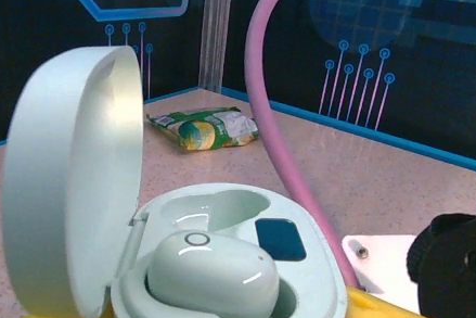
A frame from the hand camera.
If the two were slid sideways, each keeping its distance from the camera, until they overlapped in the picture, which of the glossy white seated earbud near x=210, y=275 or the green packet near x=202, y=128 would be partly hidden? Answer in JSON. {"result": "the green packet"}
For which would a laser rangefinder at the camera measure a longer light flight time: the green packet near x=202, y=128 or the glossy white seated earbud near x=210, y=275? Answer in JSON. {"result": "the green packet"}
